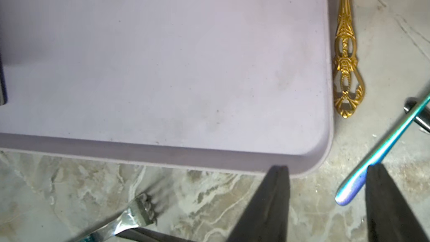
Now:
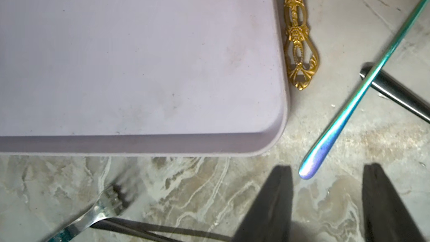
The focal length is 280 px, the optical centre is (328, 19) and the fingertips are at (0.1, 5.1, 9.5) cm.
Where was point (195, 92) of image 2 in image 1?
[240, 110]
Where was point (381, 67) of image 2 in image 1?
[426, 103]
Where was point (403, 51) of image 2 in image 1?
out of view
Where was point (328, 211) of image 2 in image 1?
[361, 239]
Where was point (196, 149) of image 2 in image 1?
[233, 166]
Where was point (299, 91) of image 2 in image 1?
[343, 118]
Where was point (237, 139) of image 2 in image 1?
[276, 160]
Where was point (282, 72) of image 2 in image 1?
[329, 98]
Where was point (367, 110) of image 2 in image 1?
[407, 143]
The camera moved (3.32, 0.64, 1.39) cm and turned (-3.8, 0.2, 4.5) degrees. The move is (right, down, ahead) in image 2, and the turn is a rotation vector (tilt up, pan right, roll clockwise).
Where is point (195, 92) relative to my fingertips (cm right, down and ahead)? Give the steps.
Same point in image 1: (240, 110)
Lens distortion: small
With the camera's turn undone = (240, 110) rotated by (3.8, -0.2, -4.5) degrees = (247, 96)
Parallax in x = 247 - 195 = 52 px
Pixels from centre = 247 - 328 = -81 px
Depth = (focal length * move right - pixels from centre * move ahead) / parallax = (280 * 3.32 - (-81) * 1.39) / 52 = (929.6 - (-112.59)) / 52 = 1042.19 / 52 = 20.0 cm
Right of the camera: about -9.5 cm
Down from the camera: about 4.9 cm
Offset = (right, down, depth) - fingertips = (-9.5, 4.9, 20.0) - (0.1, 5.1, 9.5) = (-9.6, -0.2, 10.5) cm
If I closed now, would that point be between the fingertips? no
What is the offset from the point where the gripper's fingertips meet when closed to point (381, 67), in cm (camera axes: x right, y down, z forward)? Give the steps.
Same point in image 1: (426, 103)
Lens distortion: small
With the camera's turn undone = (426, 103) rotated by (3.8, -0.2, -4.5) degrees = (429, 75)
Parallax in x = 429 - 381 = 48 px
Pixels from centre = 429 - 328 = 101 px
Depth = (focal length * move right - pixels from centre * move ahead) / parallax = (280 * 3.32 - 101 * 1.39) / 48 = (929.6 - 140.39) / 48 = 789.21 / 48 = 16.4 cm
Right of the camera: about 3.2 cm
Down from the camera: about 2.6 cm
Offset = (right, down, depth) - fingertips = (3.2, 2.6, 16.4) - (0.1, 5.1, 9.5) = (3.1, -2.5, 6.9) cm
If I closed now, would that point be between the fingertips? no
